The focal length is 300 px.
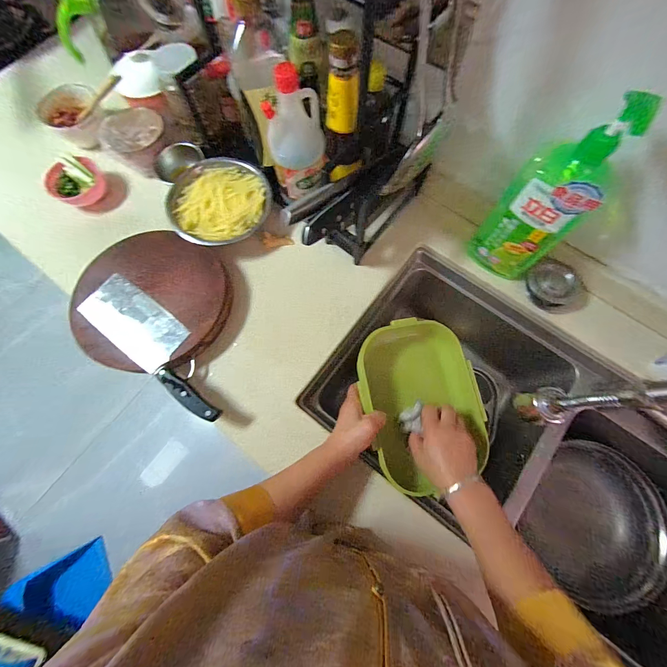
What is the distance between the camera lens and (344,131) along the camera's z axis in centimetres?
43.0

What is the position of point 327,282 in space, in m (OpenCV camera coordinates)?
(-0.012, -0.095, 0.561)

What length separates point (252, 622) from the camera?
20.0cm

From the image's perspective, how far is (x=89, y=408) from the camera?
1.59m

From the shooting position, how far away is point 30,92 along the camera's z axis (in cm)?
72.2

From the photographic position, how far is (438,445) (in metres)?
0.42

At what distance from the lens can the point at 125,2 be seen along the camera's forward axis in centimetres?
45.4

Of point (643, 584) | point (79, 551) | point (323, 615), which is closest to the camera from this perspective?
point (323, 615)

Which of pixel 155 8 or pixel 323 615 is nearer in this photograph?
pixel 323 615

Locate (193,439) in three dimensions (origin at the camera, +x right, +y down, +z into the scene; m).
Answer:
(-0.857, 0.645, 1.835)

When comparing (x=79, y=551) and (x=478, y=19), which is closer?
(x=478, y=19)

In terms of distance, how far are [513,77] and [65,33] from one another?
2.760ft

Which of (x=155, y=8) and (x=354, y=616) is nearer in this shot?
(x=354, y=616)

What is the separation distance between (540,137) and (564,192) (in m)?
0.13

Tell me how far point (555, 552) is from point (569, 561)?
0.082 ft

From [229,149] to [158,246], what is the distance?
268 millimetres

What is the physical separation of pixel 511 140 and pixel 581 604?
0.83m

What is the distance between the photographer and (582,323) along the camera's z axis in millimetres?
534

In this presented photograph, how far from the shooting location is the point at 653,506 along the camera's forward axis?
0.58 metres

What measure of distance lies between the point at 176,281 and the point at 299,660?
1.666ft

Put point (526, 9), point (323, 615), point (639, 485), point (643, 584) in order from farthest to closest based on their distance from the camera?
point (639, 485)
point (643, 584)
point (526, 9)
point (323, 615)

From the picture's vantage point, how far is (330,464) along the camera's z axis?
40.5 cm

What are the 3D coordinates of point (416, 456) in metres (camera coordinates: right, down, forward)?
(0.122, 0.183, 0.446)
